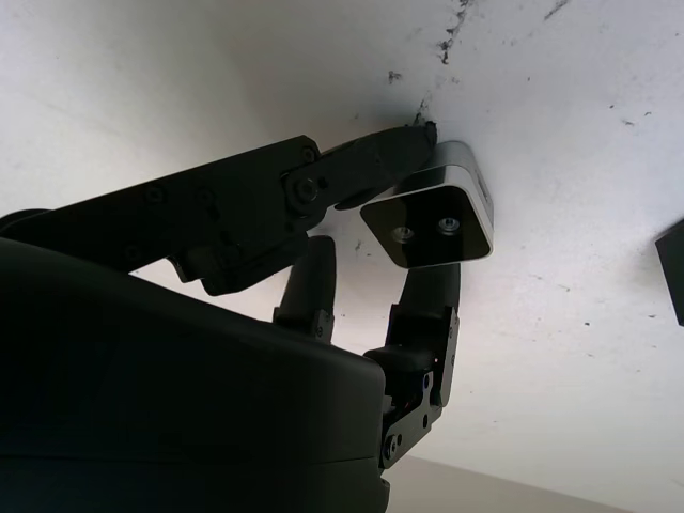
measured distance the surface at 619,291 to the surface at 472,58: 12.3 centimetres.
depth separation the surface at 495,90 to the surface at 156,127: 4.7 centimetres.
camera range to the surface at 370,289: 22.8 centimetres.
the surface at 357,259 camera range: 21.0 centimetres.
